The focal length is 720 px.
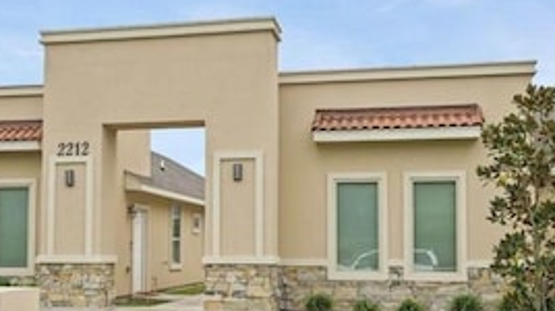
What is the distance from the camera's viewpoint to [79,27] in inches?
577

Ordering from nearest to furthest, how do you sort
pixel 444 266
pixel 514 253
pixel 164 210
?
pixel 514 253 < pixel 444 266 < pixel 164 210

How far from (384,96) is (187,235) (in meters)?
10.9

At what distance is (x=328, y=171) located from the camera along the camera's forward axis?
567 inches

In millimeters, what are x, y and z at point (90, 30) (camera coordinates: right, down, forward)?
(-3812, -2535, 14582)

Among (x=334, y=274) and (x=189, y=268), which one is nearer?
(x=334, y=274)

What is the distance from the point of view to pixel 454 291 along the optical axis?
1369cm

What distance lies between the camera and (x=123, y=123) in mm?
14409

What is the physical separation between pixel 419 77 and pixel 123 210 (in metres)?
7.64

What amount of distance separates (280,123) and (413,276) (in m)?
4.03

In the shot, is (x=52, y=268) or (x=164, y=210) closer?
(x=52, y=268)

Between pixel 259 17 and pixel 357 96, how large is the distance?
251 centimetres

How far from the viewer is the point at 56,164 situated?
47.2ft

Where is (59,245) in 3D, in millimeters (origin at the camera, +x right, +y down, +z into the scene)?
(-4401, 1815, 14182)

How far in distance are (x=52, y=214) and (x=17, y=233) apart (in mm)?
1717

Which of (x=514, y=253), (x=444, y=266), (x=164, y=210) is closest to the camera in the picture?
(x=514, y=253)

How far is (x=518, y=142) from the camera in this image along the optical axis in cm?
977

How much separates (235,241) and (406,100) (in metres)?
4.47

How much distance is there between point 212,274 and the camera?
13.5m

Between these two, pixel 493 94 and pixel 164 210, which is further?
pixel 164 210

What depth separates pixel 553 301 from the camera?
9665mm

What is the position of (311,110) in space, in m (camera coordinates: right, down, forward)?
(0.69, -0.90, 14.70)

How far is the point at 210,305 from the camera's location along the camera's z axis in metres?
13.4
